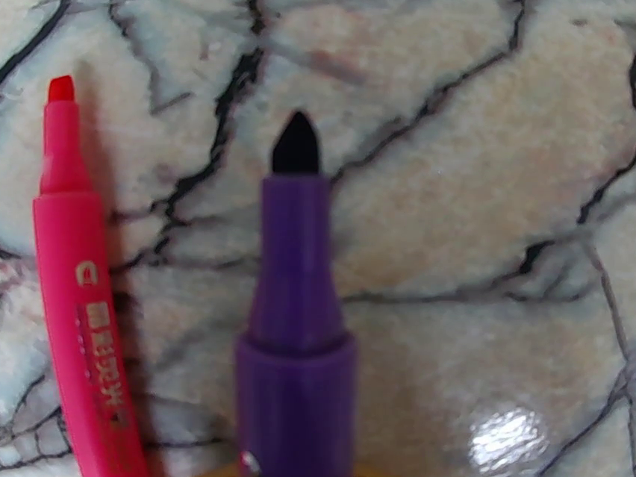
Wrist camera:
Operator: The purple pen at column 291, row 328: nearer than 20 mm to the end effector's fingertips? Return JSON.
Robot: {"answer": false}
Operator: How far from the camera would you say the uncapped pink pen at column 86, row 298 is in millimeters? Return JSON.
Robot: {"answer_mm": 88}
Operator: On which side, left or right, of the fingers is the uncapped pink pen at column 86, row 298? Return JSON.
Robot: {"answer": "left"}
